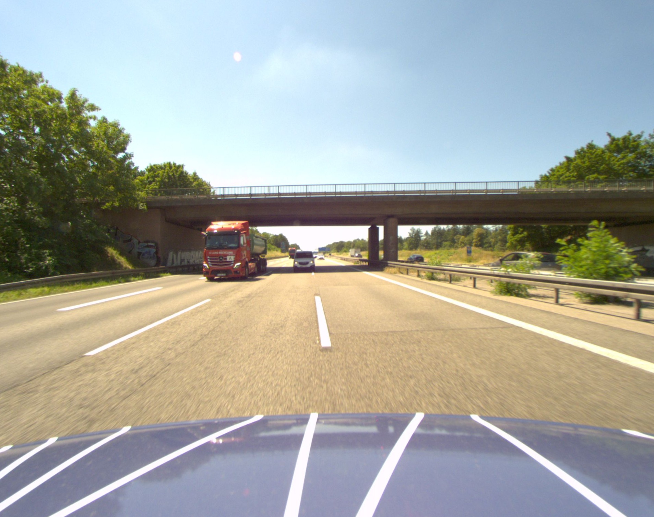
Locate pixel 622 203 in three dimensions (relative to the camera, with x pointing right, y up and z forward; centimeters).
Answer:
(2427, 453, 2677)

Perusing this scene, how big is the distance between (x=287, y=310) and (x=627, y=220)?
4070cm

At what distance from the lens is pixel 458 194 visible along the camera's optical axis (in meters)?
27.2

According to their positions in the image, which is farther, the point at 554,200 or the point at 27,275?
the point at 554,200

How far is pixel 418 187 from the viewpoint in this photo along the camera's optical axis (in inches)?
1017

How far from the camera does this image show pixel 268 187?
87.0 ft

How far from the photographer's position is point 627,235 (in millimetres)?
33193

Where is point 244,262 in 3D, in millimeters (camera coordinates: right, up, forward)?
(-5146, -239, 19161)

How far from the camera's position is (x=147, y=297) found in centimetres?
1244

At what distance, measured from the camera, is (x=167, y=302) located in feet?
35.8

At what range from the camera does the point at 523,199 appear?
25.3 meters

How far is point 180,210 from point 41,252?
11.7 m

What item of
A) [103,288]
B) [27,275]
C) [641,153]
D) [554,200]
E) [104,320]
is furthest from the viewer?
[641,153]

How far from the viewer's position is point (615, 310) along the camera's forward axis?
8.54m

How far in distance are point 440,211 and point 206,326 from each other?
24541 millimetres

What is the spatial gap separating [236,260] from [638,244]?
38.7 metres

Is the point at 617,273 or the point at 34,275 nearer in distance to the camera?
the point at 617,273

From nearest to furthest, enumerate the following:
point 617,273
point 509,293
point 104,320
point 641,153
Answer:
point 104,320 → point 617,273 → point 509,293 → point 641,153

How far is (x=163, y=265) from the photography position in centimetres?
2818

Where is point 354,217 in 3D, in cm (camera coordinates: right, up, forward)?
(242, 375, 2848)

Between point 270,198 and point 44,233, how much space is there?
15571mm

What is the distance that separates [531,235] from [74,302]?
2212 inches

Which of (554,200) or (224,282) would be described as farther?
(554,200)
